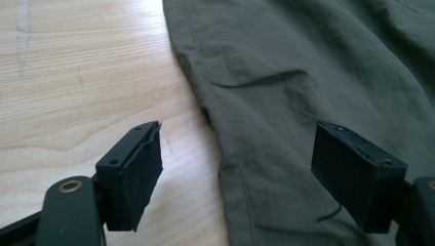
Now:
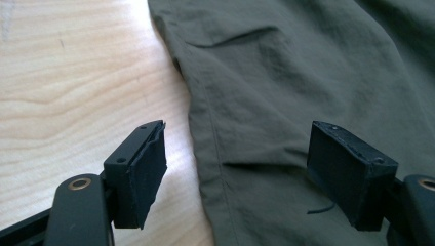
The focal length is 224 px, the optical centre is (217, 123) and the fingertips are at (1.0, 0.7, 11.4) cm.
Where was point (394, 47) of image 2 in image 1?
[422, 94]
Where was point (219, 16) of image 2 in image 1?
[245, 55]
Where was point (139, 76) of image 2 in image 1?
[161, 118]
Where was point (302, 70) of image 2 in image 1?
[330, 117]
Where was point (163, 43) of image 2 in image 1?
[186, 81]
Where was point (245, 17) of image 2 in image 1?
[271, 56]
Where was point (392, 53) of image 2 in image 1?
[422, 101]
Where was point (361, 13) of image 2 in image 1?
[389, 56]
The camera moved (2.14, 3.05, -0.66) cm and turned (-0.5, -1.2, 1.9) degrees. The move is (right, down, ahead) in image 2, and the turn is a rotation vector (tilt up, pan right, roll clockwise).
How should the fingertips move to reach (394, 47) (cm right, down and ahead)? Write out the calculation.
Match in image 1: (422, 94)
Lens distortion: small
With the camera's turn undone = (422, 94) rotated by (0.5, 1.2, -1.9) degrees = (430, 84)
Shift in y = 84 - 47 = 37 px
Pixels from centre = 84 - 123 = -39 px
Depth = (focal length * move down - pixels from centre * move ahead) / shift = (224 * 3.05 - (-39) * (-0.66)) / 37 = (683.2 - 25.74) / 37 = 657.46 / 37 = 17.8 cm
Right of the camera ≈ 14.3 cm
Down from the camera ≈ -6.1 cm
From the fingertips = (right, down, depth) - fingertips = (14.3, -6.1, 17.8) - (1.0, 0.7, 11.4) = (13.3, -6.8, 6.4) cm
Would closing now pinch that exact spot? no
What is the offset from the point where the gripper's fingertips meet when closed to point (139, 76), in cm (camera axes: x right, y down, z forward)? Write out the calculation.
Match in image 1: (161, 118)
Lens distortion: small
With the camera's turn undone = (161, 118) rotated by (0.5, 1.2, -1.9) degrees = (166, 118)
Shift in y = 118 - 76 = 42 px
Pixels from centre = 118 - 123 = -5 px
Depth = (focal length * move down - pixels from centre * move ahead) / shift = (224 * 3.05 - (-5) * (-0.66)) / 42 = (683.2 - 3.3) / 42 = 679.9 / 42 = 16.2 cm
Right of the camera = (x - centre x) * depth / focal length = (139 - 217) * 16.2 / 224 = -5.6 cm
Down from the camera = (y - centre y) * depth / focal length = (76 - 123) * 16.2 / 224 = -3.4 cm
From the fingertips = (right, down, depth) - fingertips = (-5.6, -3.4, 16.2) - (1.0, 0.7, 11.4) = (-6.6, -4.1, 4.8) cm
Would closing now pinch that exact spot? no
